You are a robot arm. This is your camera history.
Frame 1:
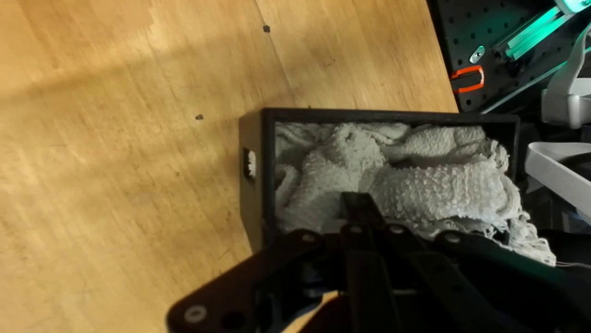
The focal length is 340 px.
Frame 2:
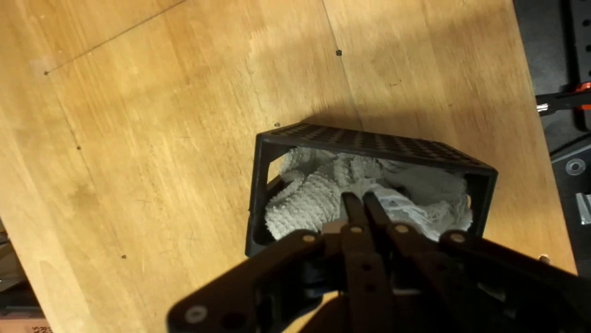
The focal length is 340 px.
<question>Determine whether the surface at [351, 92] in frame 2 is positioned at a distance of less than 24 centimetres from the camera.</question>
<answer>No.</answer>
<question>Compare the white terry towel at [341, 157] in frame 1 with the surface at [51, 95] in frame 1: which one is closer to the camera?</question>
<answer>The white terry towel at [341, 157] in frame 1.</answer>
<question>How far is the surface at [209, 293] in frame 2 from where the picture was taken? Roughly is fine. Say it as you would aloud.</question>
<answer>Nine centimetres.</answer>
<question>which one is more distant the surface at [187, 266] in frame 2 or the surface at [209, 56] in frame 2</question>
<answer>The surface at [187, 266] in frame 2.</answer>
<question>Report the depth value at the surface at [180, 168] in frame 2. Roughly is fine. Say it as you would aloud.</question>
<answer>Thirty-six centimetres.</answer>
